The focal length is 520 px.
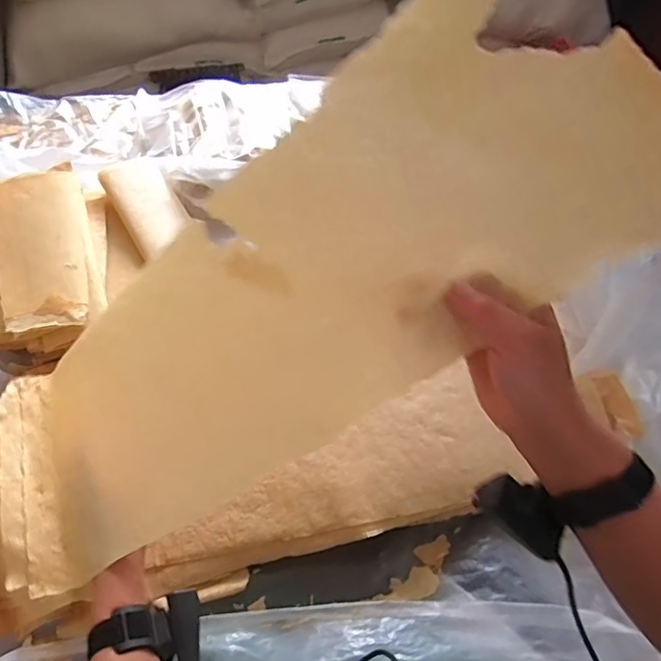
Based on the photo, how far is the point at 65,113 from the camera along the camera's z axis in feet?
3.581

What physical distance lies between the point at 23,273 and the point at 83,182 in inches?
12.36

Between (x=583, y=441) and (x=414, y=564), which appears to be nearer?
(x=583, y=441)

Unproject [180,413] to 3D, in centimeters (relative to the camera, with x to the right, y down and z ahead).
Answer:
(-14.2, 7.9, 47.1)

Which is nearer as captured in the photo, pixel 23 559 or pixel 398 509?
pixel 23 559

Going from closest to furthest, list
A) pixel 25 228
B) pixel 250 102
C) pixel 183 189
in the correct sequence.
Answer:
pixel 25 228 < pixel 183 189 < pixel 250 102

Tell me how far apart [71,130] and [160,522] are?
94.6 cm

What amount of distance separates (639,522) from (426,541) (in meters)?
0.304

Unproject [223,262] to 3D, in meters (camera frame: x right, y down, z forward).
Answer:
(-0.102, -0.062, 0.484)

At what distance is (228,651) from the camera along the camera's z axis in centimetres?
48.7

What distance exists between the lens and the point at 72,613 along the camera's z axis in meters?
0.494

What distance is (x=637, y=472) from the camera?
14.48 inches

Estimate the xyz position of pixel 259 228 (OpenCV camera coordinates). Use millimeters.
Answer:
(-66, -90, 470)

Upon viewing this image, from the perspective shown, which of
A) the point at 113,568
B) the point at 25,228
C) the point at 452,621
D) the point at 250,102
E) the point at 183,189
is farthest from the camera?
the point at 250,102

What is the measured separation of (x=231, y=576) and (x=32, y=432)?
279 millimetres

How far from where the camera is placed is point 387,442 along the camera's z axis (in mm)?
624

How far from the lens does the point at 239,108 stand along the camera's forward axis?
0.976 m

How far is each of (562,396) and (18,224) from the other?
69.9cm

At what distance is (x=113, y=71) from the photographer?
5.087 ft

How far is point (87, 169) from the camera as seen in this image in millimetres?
917

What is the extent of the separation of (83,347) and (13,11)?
1360mm

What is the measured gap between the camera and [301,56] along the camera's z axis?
176.6cm

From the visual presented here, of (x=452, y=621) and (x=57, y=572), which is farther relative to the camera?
(x=452, y=621)
